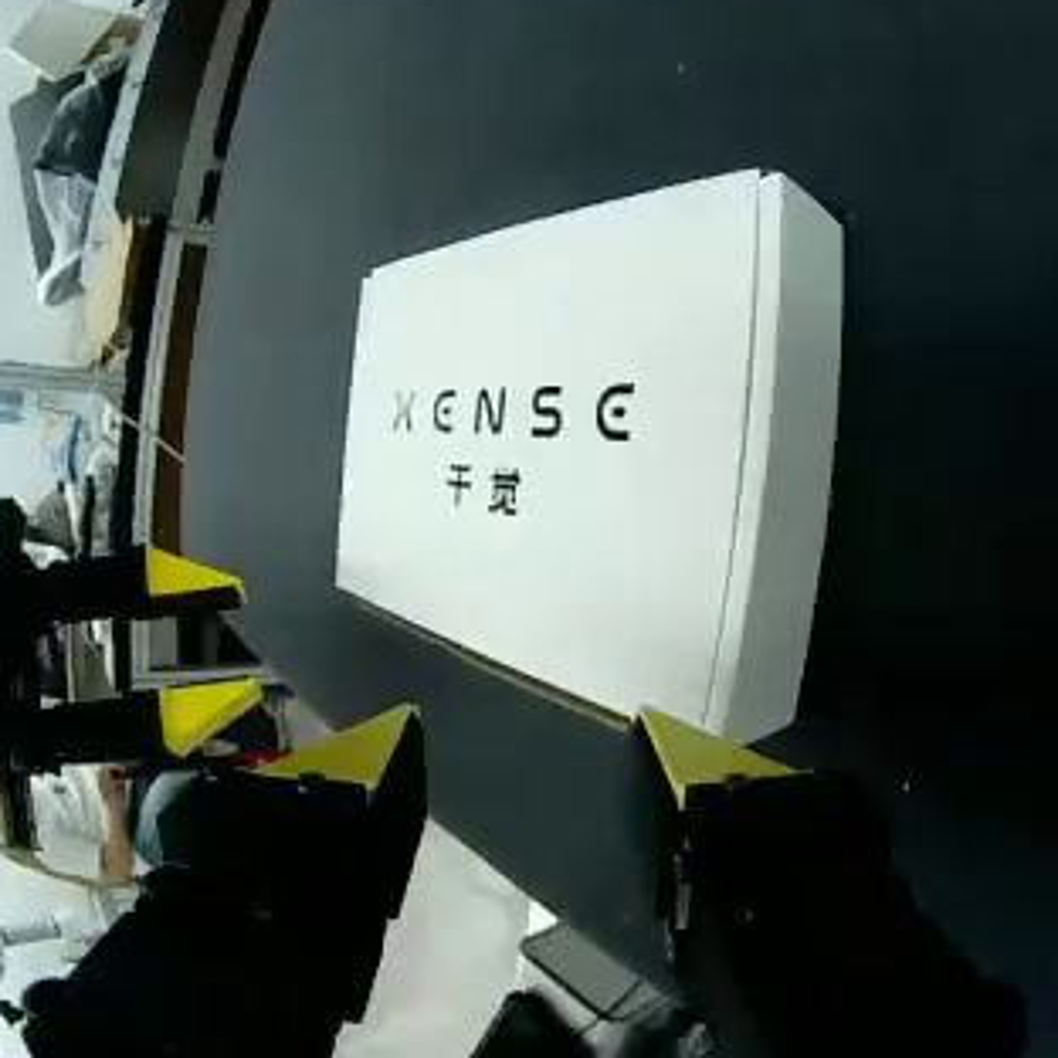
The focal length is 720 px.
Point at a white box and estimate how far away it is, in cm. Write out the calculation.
Pixel: (591, 395)
Endpoints: (564, 692), (613, 203)
Apparent size = √((613 − 564)² + (692 − 203)²) = 491 px
Real size ≈ 14.3 cm
Distance from the camera = focal length × real size ÷ apparent size = 720 × 14.3 ÷ 491 = 21.0 cm
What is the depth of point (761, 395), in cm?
15.9
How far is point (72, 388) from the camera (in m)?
1.302
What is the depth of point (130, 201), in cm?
161.9
